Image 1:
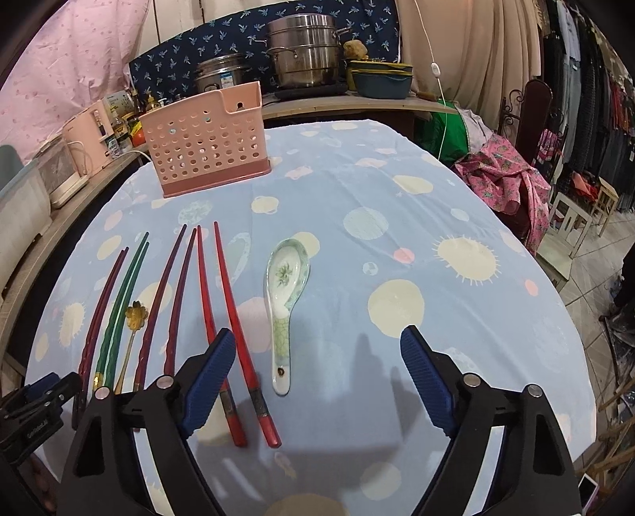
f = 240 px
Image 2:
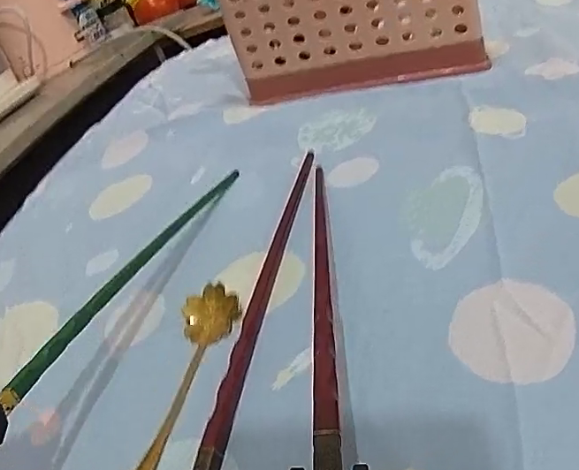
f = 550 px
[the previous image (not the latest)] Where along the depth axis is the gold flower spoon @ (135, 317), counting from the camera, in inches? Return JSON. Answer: {"answer_in": 7.0}
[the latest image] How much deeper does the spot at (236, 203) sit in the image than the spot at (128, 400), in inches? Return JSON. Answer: {"answer_in": 3.9}
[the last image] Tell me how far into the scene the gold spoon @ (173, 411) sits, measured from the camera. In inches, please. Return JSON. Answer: {"answer_in": 7.9}
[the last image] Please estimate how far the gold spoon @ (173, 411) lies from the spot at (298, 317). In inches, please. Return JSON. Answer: {"answer_in": 2.4}
